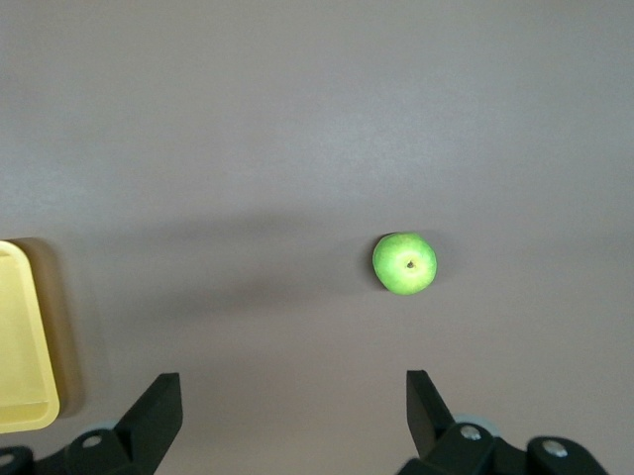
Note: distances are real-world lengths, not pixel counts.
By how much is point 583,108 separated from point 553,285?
9.44 inches

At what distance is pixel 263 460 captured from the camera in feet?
1.868

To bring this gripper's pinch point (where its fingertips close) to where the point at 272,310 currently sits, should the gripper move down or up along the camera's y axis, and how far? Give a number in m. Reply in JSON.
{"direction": "down", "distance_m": 0.039}

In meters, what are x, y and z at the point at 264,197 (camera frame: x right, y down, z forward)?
(-0.072, -0.055, 0.509)

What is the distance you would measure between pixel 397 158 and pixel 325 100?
0.120 meters

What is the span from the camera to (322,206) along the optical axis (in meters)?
0.512

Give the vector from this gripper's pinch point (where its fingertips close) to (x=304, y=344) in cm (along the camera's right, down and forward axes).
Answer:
(-1.0, 9.0, 37.8)

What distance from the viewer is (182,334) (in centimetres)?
53.7

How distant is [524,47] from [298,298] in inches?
17.31

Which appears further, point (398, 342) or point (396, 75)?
point (398, 342)

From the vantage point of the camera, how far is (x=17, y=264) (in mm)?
514

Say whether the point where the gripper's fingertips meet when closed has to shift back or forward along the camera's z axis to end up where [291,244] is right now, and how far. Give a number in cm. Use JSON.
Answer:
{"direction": "forward", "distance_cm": 35.6}

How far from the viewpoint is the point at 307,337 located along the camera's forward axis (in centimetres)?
54.0

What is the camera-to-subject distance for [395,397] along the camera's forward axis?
55.6cm

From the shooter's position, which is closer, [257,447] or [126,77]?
[126,77]

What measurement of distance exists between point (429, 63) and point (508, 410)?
503 mm

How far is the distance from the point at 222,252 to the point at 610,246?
534 millimetres

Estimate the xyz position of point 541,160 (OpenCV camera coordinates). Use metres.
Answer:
(0.295, -0.104, 0.506)

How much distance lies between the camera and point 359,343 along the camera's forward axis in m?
0.543

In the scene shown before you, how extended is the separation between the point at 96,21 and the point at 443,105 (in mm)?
449

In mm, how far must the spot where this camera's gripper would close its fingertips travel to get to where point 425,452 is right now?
63

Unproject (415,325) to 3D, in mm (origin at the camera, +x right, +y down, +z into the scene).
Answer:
(135, 121, 540)

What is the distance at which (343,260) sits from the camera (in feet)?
1.719

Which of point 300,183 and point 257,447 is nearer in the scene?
point 300,183

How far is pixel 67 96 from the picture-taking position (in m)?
0.486
